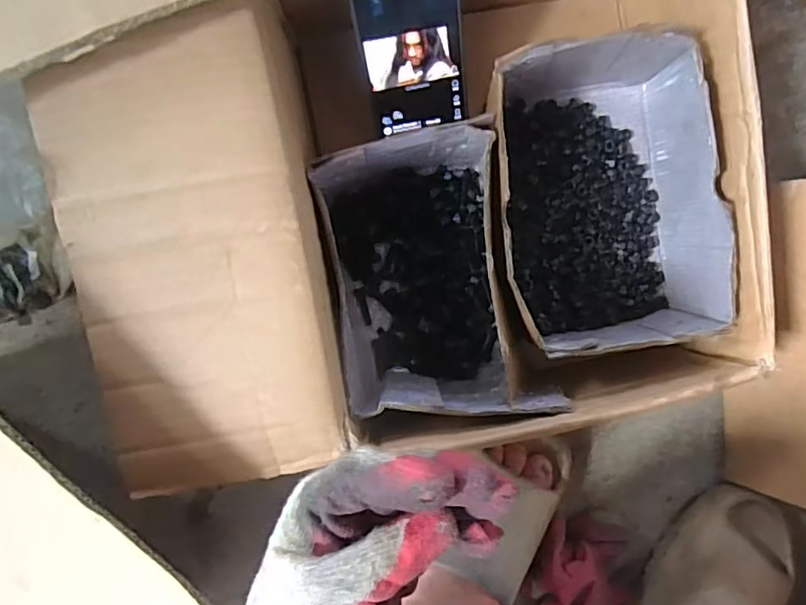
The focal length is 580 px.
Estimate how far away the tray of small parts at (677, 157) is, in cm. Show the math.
Edges: (589, 39), (632, 350)
Actual size ≈ 23.6 cm
Size in pixels = √((632 − 589)² + (350 − 39)²) = 314 px
Distance = focal length × actual size / size in pixels = 580 × 23.6 / 314 = 43.6 cm
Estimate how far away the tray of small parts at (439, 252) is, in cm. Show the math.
Edges: (414, 130), (463, 416)
Actual size ≈ 21.4 cm
Size in pixels = √((463 − 414)² + (416 − 130)²) = 290 px
Distance = focal length × actual size / size in pixels = 580 × 21.4 / 290 = 42.8 cm
